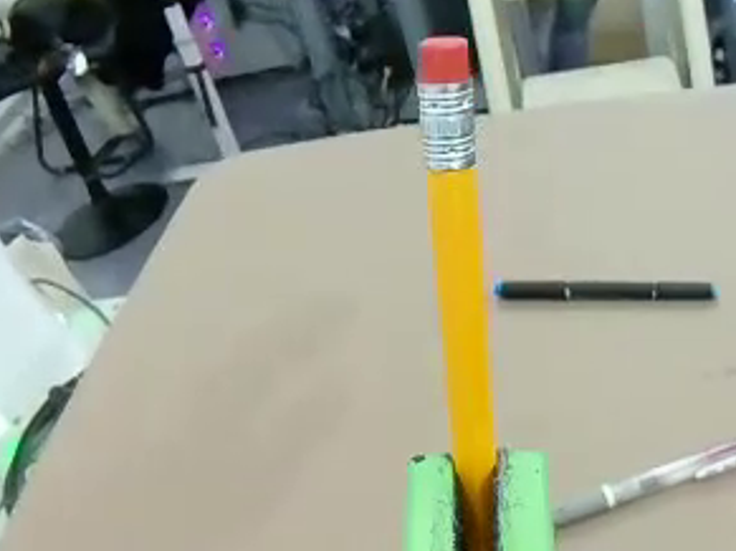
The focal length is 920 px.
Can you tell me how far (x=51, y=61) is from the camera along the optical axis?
2.281 m

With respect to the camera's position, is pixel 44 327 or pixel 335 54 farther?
pixel 335 54

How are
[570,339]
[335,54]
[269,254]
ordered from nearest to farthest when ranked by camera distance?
[570,339] → [269,254] → [335,54]

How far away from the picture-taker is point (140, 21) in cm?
259.8

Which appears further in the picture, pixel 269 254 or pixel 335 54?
pixel 335 54

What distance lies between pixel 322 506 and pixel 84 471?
0.169 m

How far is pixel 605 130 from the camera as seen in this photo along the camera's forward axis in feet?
2.215

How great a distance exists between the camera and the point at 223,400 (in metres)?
0.553

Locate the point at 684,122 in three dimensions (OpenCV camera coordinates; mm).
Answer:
(236, -117, 655)

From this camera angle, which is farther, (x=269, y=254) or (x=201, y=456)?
(x=269, y=254)

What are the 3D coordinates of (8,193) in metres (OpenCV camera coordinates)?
(-1.225, -0.283, 2.961)

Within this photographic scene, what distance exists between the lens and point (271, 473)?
1.617ft

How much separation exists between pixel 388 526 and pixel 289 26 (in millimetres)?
2393

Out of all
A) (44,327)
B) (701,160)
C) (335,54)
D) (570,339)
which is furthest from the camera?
(335,54)

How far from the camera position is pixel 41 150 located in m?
3.108

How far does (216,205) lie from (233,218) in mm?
36

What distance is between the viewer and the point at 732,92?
672 mm

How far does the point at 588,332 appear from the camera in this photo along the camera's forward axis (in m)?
0.507

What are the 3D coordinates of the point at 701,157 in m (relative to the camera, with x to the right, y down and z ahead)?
(0.232, -0.084, 0.610)

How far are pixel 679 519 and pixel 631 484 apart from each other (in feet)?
0.093

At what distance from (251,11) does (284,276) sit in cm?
227.8

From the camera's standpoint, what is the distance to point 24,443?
769mm

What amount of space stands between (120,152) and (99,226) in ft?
1.136
